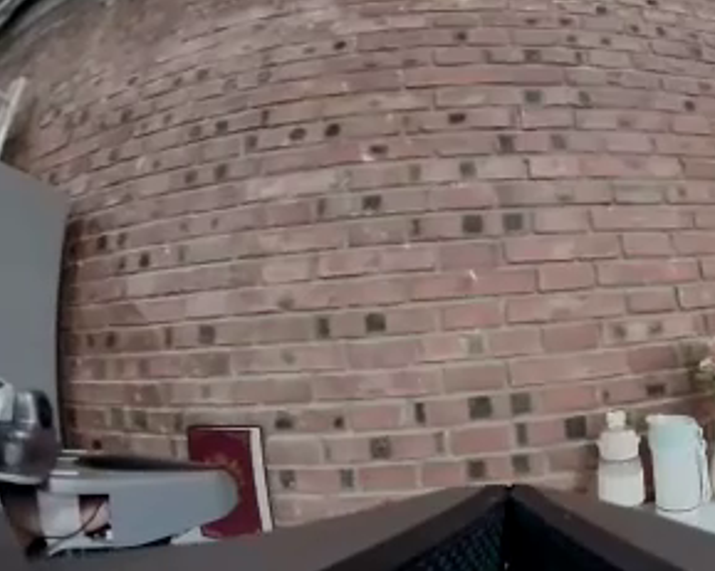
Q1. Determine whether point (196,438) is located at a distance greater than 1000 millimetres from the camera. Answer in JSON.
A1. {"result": false}

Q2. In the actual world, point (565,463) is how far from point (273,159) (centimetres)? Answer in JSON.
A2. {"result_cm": 85.9}

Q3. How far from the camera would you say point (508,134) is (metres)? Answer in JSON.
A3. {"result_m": 0.697}

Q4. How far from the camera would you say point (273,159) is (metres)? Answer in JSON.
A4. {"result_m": 0.838}

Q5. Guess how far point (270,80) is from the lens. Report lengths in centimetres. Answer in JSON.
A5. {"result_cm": 88.5}

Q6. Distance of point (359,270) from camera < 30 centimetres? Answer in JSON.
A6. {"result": false}

